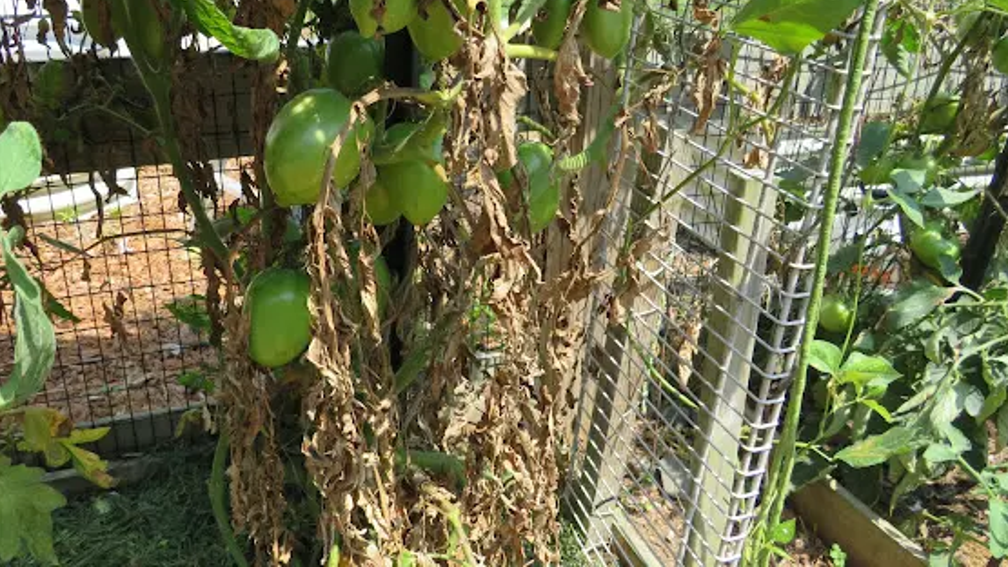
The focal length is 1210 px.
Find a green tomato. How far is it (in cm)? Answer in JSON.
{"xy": [311, 146], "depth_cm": 68.5}
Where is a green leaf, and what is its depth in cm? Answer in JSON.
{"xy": [24, 348], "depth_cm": 59.4}
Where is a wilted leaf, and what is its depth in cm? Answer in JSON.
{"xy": [207, 8], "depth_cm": 61.9}
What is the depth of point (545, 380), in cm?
90.5
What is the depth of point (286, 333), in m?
0.77
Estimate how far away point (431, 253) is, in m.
0.93
